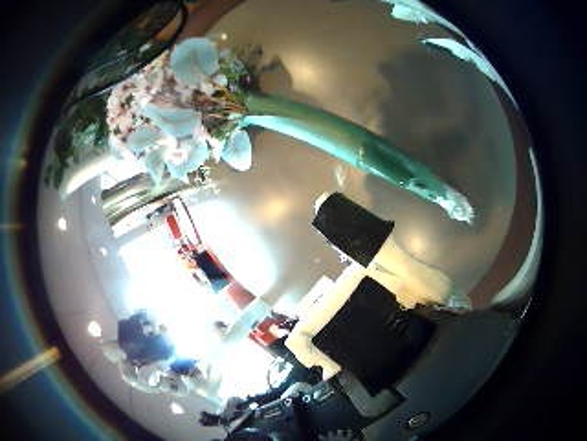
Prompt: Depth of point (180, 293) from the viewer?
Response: 2000 mm.

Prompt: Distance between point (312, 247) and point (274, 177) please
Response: 125 mm.

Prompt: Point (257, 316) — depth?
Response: 498 mm.

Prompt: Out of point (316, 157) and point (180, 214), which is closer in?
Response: Point (316, 157).

